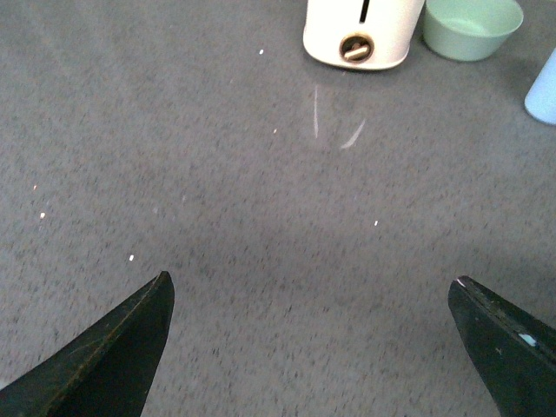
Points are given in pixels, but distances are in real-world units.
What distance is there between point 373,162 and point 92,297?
0.29 metres

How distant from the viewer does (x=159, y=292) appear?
9.0cm

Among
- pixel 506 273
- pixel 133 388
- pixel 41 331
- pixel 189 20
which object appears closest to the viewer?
pixel 133 388

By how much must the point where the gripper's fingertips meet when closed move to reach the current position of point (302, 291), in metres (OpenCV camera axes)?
(0.012, 0.043, 0.186)

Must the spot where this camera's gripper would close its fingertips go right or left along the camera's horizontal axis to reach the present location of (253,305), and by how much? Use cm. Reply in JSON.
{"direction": "left", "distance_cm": 2.9}

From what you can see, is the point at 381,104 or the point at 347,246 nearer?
the point at 347,246

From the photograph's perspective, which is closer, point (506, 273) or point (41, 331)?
point (41, 331)

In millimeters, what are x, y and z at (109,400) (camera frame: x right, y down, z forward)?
(-34, 38, 70)

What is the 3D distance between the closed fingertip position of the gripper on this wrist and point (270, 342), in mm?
183

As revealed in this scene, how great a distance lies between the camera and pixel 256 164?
355 mm

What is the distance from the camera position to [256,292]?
0.941 feet

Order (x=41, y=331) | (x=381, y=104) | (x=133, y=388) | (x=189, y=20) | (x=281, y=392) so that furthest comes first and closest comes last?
(x=189, y=20) → (x=381, y=104) → (x=41, y=331) → (x=281, y=392) → (x=133, y=388)

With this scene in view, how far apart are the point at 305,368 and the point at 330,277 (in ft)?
0.25

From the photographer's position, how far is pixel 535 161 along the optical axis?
35.6cm

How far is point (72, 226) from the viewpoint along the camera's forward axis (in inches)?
12.58

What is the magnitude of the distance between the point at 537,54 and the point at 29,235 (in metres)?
0.62

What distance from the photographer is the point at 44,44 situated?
0.46 meters

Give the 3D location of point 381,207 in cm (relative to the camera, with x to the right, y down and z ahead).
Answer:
(9.9, -0.6, 32.9)

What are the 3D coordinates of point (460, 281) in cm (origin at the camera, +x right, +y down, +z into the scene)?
(5.2, 1.9, 9.7)

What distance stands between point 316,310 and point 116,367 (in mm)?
222

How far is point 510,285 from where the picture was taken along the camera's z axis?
0.951 ft

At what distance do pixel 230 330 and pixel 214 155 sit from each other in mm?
178

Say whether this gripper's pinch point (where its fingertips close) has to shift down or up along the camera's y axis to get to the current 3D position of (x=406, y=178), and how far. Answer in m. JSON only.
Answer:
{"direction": "up", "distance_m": 0.056}

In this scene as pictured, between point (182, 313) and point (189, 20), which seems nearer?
point (182, 313)

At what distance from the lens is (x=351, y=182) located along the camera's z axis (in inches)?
13.53

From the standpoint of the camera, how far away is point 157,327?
0.09 meters

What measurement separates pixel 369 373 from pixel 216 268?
146mm
